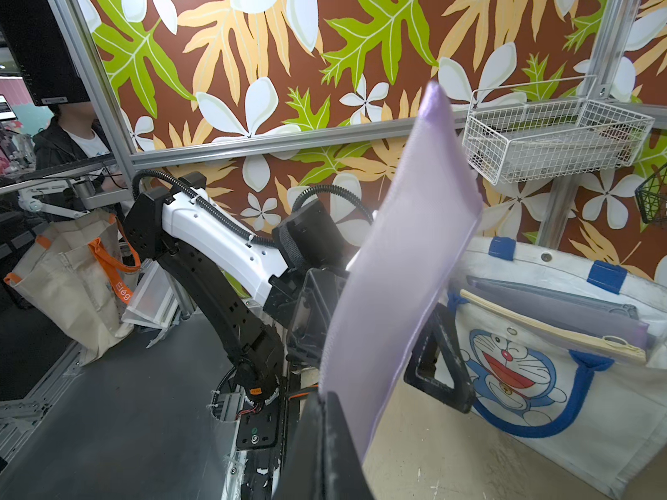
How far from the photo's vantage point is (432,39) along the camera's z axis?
1.855 ft

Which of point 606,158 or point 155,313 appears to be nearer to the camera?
point 606,158

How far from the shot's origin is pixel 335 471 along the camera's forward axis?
63 mm

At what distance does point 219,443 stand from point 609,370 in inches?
22.37

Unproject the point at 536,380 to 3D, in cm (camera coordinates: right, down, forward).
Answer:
(28.4, 17.2, 41.1)

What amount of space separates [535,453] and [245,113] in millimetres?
768

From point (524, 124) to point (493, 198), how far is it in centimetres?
17.6

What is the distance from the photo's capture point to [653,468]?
429 mm

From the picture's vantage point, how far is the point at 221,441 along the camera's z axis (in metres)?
0.49

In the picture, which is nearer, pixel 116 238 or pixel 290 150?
pixel 290 150

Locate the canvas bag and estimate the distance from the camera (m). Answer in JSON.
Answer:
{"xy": [635, 415], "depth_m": 0.347}

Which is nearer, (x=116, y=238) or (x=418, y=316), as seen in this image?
(x=418, y=316)

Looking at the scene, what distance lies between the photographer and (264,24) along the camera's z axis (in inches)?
20.50

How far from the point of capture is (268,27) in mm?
523

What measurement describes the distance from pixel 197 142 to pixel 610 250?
0.95m

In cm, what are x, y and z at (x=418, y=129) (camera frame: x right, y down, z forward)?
(2.8, -3.7, 9.4)

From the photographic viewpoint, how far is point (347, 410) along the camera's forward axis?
0.10m

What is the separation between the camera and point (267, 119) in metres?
0.60
